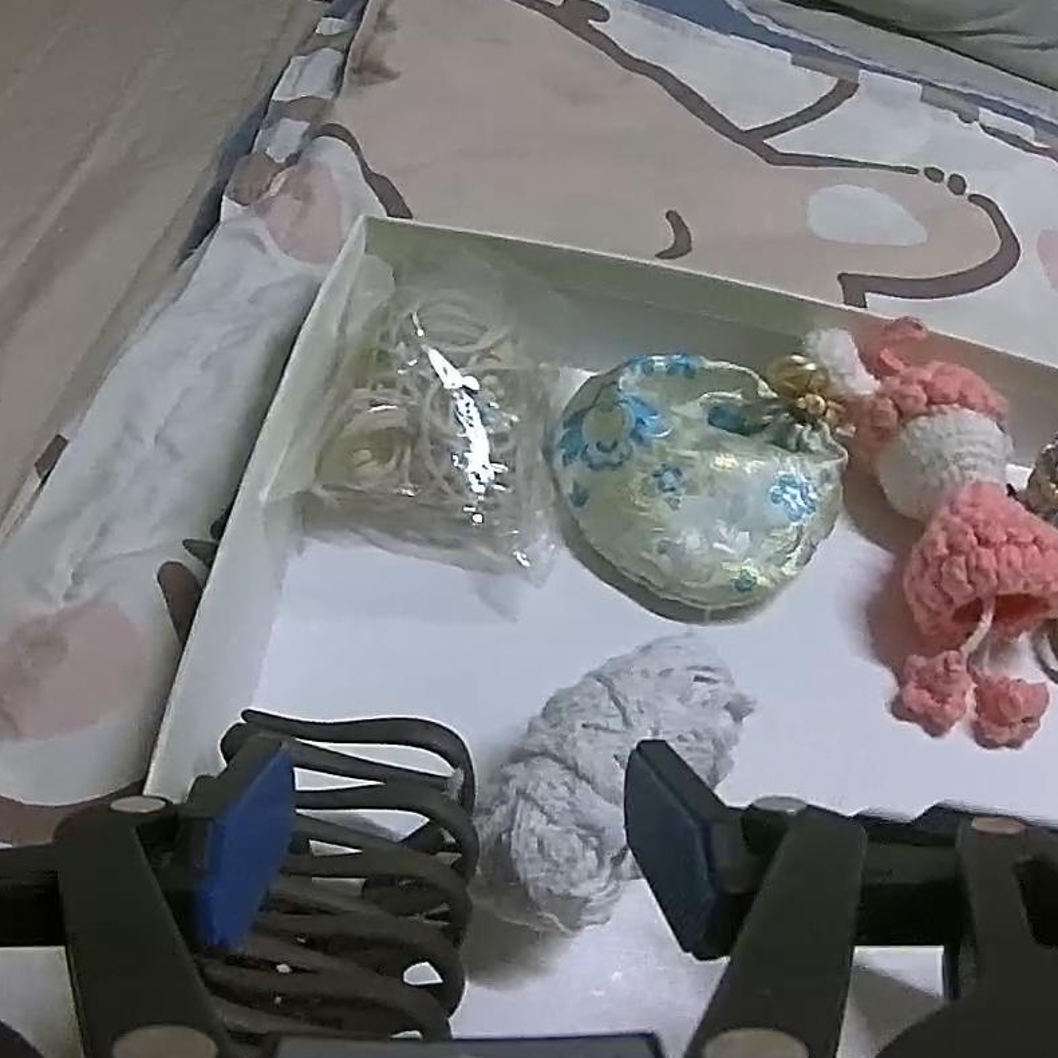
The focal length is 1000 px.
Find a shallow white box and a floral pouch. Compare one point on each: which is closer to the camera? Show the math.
Shallow white box: pixel (249, 517), depth ≈ 24.2 cm
Floral pouch: pixel (698, 490), depth ≈ 28.5 cm
Compare the depths: 24.2 < 28.5
Closer: shallow white box
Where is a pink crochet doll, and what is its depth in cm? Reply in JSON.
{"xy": [972, 517], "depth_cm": 27.2}
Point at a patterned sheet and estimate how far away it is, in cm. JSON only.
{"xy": [597, 89], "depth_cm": 45.7}
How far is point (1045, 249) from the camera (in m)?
0.440
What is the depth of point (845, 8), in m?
0.636
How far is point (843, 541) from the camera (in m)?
0.313
